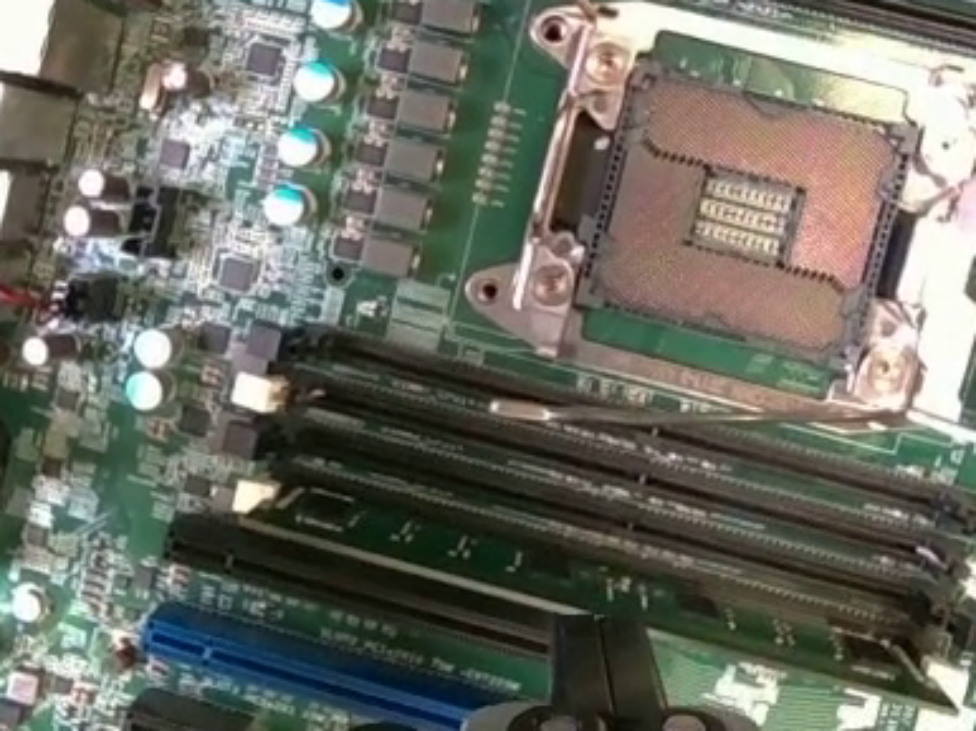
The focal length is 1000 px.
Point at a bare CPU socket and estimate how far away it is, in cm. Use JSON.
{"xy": [742, 213], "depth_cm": 20.7}
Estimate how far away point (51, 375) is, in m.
0.22
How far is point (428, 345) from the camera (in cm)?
21.4
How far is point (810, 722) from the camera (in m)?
0.21
